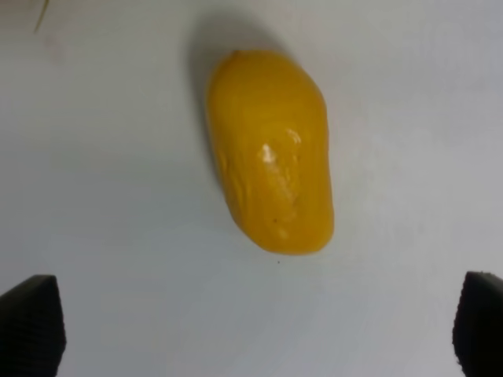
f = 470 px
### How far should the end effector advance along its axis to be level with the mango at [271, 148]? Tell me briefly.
Close to 0.115 m.

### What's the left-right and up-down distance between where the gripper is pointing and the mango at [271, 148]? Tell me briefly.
0.006 m right and 0.008 m up, then it's aligned.

